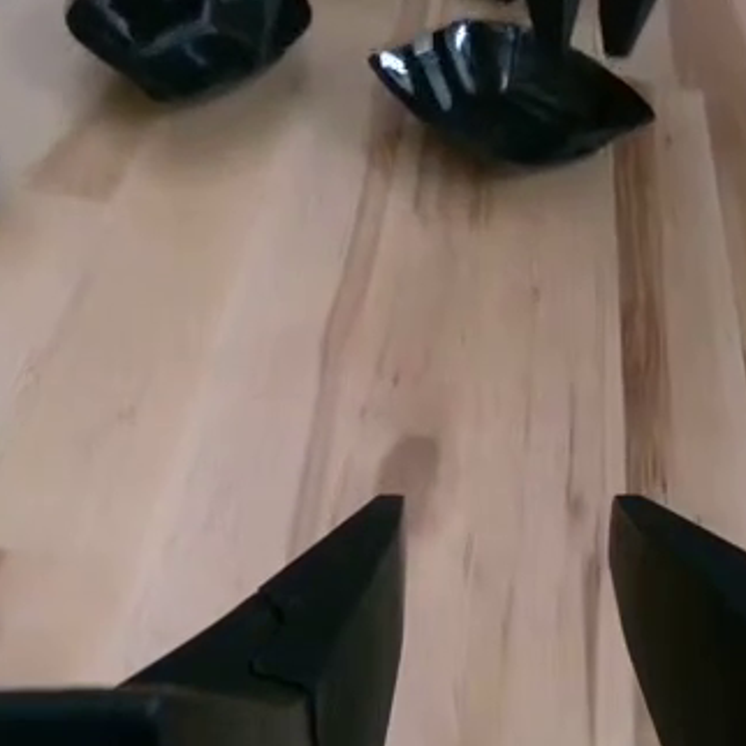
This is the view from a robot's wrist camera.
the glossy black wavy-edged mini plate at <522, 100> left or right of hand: Right.
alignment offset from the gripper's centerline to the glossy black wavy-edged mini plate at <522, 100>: Right 0.019 metres, up 0.061 metres.
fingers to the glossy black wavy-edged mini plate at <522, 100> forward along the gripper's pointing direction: 0.230 metres.
